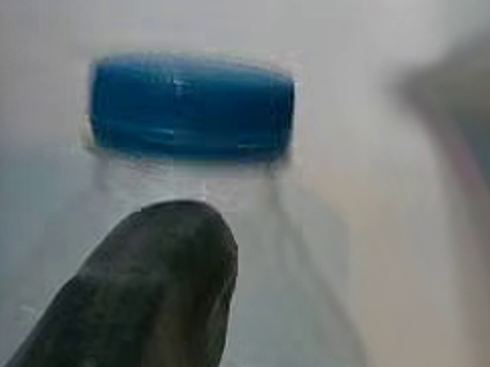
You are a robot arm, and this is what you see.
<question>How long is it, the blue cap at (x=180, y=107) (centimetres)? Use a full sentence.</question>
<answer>The object referred to as the blue cap at (x=180, y=107) is roughly 2.9 centimetres long.</answer>
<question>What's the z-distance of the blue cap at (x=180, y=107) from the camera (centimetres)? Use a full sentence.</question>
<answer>The estimated depth of the blue cap at (x=180, y=107) from the camera is 11.4 centimetres.</answer>
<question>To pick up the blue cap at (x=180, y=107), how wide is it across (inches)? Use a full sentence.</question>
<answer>The blue cap at (x=180, y=107) is roughly 0.6 inches across.</answer>
